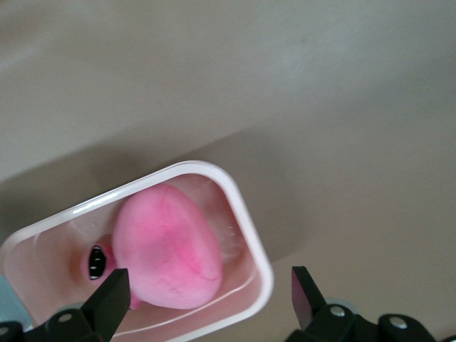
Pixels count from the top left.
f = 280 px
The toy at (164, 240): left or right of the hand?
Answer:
The side of the gripper that the toy at (164, 240) is on is the left.
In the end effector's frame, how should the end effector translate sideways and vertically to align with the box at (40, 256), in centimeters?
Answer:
In the gripper frame, pointing the fingers straight at the box at (40, 256) calls for a shift of 26.6 centimeters to the left and 9.2 centimeters down.
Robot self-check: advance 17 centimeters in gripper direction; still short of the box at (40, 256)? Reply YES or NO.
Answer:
YES
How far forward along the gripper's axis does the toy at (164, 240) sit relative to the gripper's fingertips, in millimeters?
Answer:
Ignoring sideways offset, the toy at (164, 240) is ahead of the fingertips along the gripper's axis by 186 millimeters.
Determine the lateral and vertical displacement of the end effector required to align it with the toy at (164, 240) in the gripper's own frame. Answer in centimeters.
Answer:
To line the gripper up with the toy at (164, 240) in its own frame, it should move 7.2 centimeters to the left and 5.0 centimeters down.
